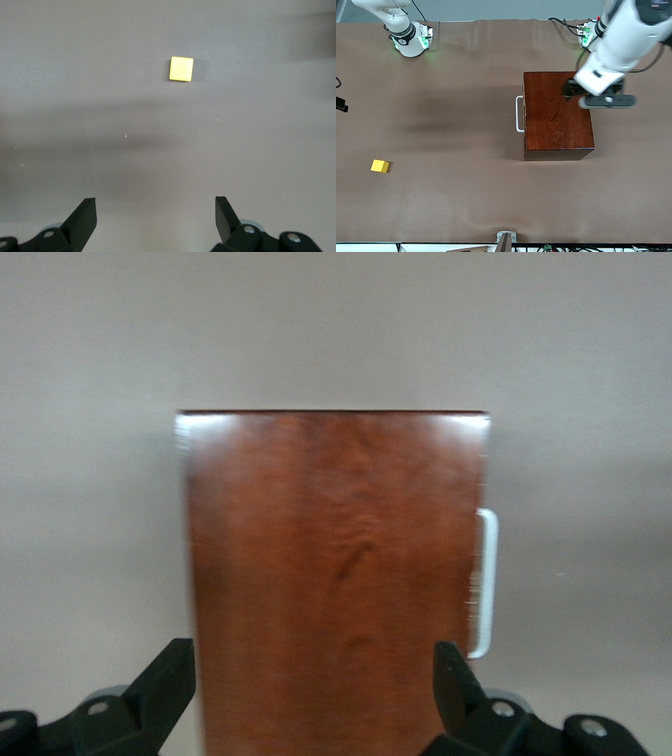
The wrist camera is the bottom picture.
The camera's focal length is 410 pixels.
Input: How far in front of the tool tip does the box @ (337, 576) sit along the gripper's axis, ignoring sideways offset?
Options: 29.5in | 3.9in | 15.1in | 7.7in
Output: 7.7in
